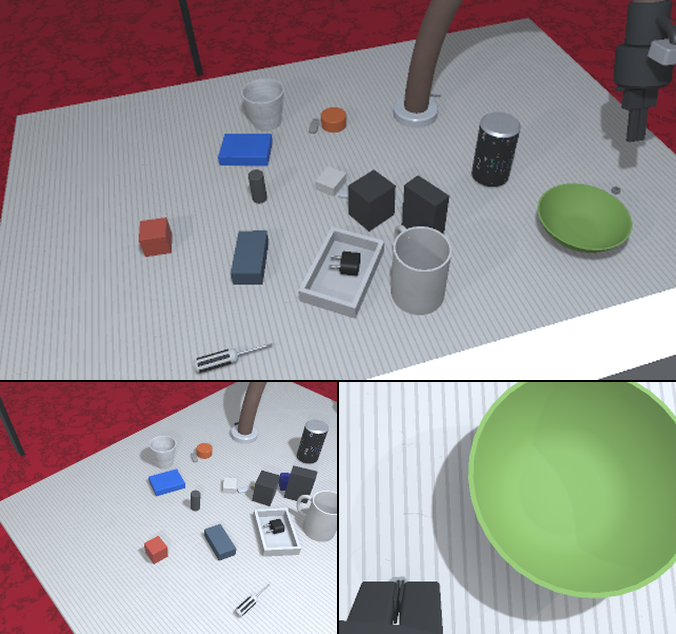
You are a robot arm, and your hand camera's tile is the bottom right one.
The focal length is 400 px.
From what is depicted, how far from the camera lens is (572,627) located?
0.27 meters

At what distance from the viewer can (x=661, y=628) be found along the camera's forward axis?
0.29 meters

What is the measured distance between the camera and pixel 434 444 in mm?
275

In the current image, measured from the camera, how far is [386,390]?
0.27 metres

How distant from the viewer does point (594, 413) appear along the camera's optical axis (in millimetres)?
287

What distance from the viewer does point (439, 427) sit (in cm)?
27.8

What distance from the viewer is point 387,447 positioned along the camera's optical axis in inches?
10.45

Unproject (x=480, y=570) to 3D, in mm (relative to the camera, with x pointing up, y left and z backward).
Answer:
(-42, 19, -266)

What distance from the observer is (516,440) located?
278 millimetres

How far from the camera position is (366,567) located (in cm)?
24.7
